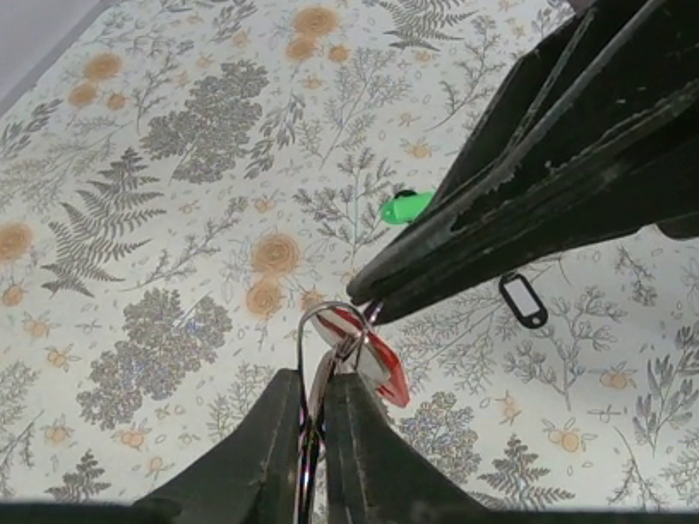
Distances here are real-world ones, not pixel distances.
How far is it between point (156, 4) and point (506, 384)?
1.792ft

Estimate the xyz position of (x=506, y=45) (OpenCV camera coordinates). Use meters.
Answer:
(0.148, -0.204, 0.649)

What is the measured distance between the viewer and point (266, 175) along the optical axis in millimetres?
585

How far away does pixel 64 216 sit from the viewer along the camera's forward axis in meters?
0.578

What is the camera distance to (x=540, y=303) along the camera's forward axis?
0.497 meters

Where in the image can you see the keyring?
(326, 310)

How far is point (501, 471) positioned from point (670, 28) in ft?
1.235

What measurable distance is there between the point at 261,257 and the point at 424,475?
1.515 ft

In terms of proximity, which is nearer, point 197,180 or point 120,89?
point 197,180

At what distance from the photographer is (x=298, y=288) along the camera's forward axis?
1.712 ft

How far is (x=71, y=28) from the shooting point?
0.721 m

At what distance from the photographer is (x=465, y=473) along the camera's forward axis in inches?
17.22

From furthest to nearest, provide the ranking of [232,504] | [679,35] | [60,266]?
[60,266], [679,35], [232,504]

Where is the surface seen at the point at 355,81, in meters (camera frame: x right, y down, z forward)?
(0.005, -0.169, 0.638)

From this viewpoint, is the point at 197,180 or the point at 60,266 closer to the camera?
the point at 60,266

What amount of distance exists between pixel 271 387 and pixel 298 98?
535 millimetres

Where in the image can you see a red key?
(388, 372)

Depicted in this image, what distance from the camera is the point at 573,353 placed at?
0.477 meters

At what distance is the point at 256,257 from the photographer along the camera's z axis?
0.540 m
